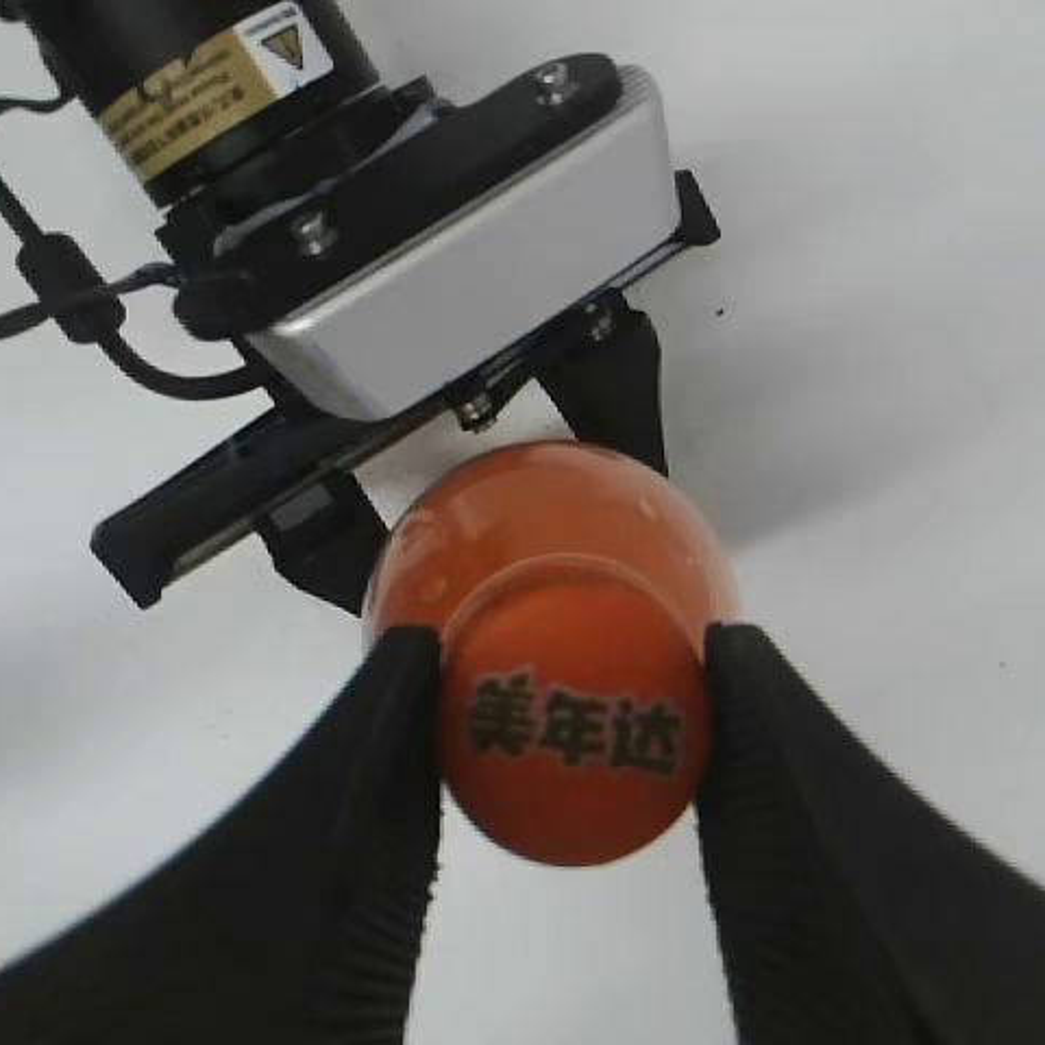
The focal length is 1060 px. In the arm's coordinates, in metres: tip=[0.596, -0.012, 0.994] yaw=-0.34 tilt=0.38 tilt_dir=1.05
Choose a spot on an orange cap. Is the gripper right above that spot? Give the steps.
Orange cap: pixel (571, 730)
Where the gripper would land: (576, 709)
Error right in the image ≈ -0.002 m
Error up in the image ≈ 0.003 m
Image right, in the arm's axes = (cos(yaw), sin(yaw)) = (cos(-0.34), sin(-0.34)) = (0.943, -0.333)
Image up, in the arm's axes = (-sin(yaw), cos(yaw)) = (0.333, 0.943)
Move = error right × image right + error up × image up = -0.002 × (0.943, -0.333) + 0.003 × (0.333, 0.943) = (-0.001, 0.003) m
Goal = tip + move = (0.596, -0.012) + (-0.001, 0.003) = (0.595, -0.009) m
Distance to move = √((-0.001)² + 0.003²) = 0.003 m
Lined up (within 0.02 m)? 0.003 < 0.02, so yes
